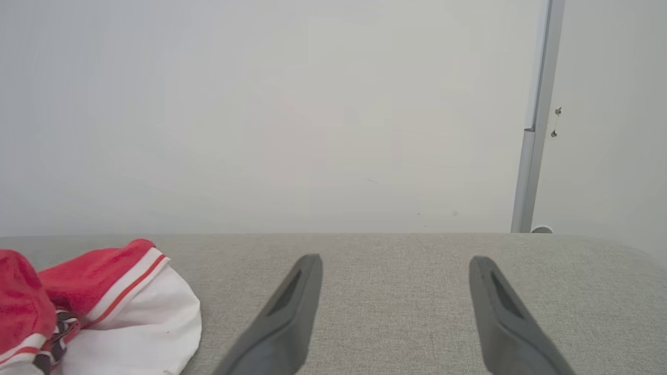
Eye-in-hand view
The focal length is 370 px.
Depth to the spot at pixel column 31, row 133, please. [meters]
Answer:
Approx. 0.697 m.
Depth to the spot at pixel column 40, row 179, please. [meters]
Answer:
Approx. 0.729 m.
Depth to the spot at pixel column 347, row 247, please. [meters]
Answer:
Approx. 0.449 m.
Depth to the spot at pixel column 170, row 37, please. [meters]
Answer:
Approx. 0.606 m.
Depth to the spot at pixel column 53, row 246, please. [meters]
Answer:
Approx. 0.554 m.
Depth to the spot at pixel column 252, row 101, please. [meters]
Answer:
Approx. 0.624 m.
